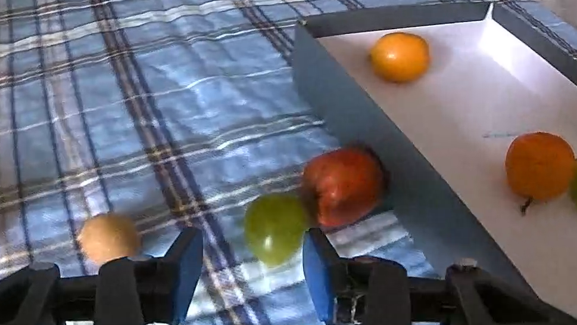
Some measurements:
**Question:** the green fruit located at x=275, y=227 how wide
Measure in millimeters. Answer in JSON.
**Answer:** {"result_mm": 29}

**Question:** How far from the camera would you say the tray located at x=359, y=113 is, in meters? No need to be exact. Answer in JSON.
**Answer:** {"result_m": 0.20}

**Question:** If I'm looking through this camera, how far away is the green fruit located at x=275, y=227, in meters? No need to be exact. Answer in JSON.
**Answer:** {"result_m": 0.17}

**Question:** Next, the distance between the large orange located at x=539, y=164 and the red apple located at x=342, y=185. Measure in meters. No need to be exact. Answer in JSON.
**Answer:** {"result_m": 0.10}

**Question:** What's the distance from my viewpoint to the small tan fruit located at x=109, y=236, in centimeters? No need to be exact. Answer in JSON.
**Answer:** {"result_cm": 16}

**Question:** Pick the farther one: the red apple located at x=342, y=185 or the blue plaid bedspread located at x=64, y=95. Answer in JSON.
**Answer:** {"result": "blue plaid bedspread"}

